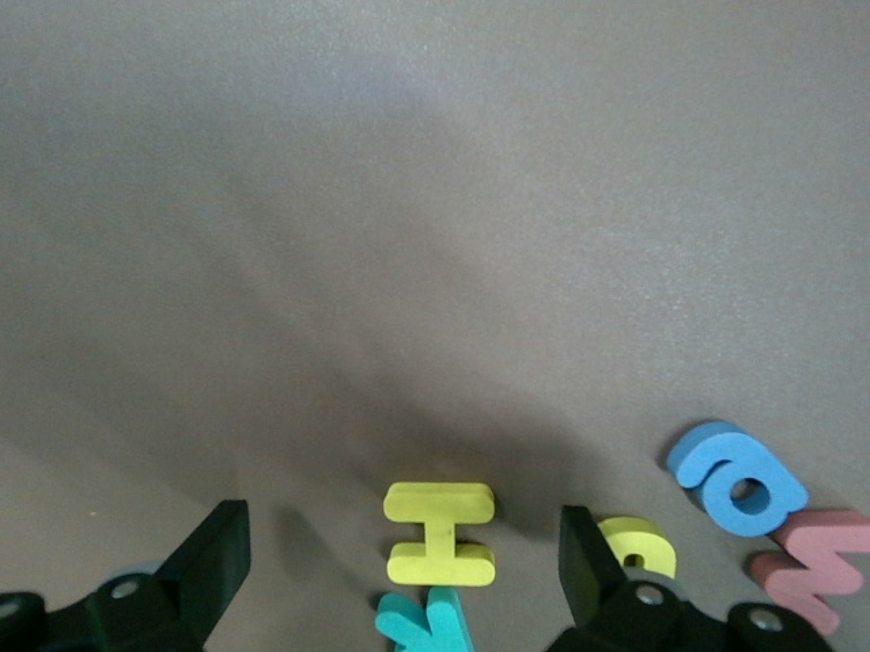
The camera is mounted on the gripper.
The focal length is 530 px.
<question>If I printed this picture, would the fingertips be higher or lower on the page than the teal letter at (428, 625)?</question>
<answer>Higher</answer>
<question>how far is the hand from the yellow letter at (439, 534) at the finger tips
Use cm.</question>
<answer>About 1.8 centimeters</answer>
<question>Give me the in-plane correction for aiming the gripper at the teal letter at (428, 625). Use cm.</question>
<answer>Right: 0.7 centimeters, down: 2.7 centimeters</answer>
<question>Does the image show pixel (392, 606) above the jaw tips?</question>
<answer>No</answer>
